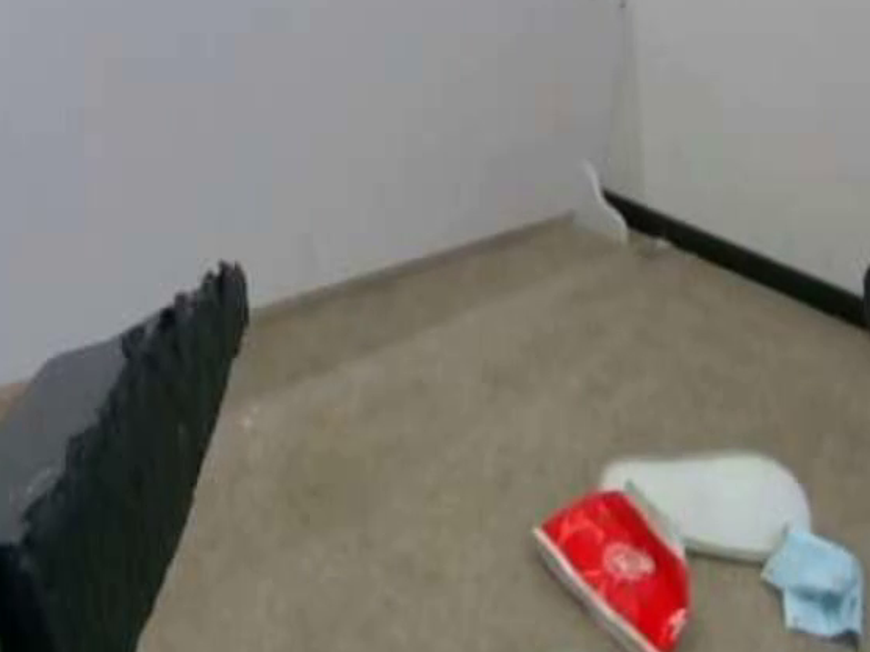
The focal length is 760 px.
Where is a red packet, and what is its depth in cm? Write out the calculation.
Location: (615, 551)
Edges: (589, 606), (672, 530)
Size in pixels = √((672 − 589)² + (606 − 530)²) = 113 px
Actual size ≈ 10.2 cm
Distance = focal length × actual size / size in pixels = 760 × 10.2 / 113 = 68.6 cm
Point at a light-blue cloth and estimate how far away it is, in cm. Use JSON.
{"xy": [819, 579], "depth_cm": 78.9}
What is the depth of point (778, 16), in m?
1.561
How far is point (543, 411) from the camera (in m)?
1.031
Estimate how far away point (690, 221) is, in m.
1.709
